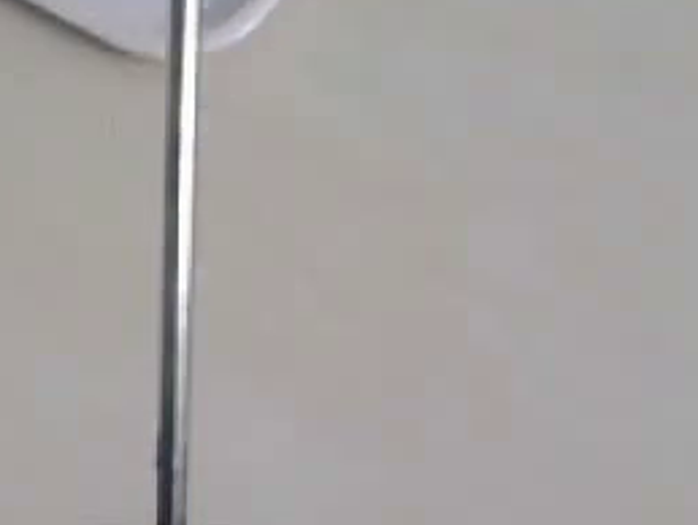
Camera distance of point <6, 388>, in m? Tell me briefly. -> The camera sees point <6, 388> at a depth of 0.349 m.
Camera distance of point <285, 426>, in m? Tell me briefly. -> The camera sees point <285, 426> at a depth of 0.342 m.
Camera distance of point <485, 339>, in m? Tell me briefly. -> The camera sees point <485, 339> at a depth of 0.348 m.
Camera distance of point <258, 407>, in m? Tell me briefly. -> The camera sees point <258, 407> at a depth of 0.344 m.
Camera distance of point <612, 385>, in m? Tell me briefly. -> The camera sees point <612, 385> at a depth of 0.342 m.
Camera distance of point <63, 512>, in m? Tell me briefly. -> The camera sees point <63, 512> at a depth of 0.336 m.
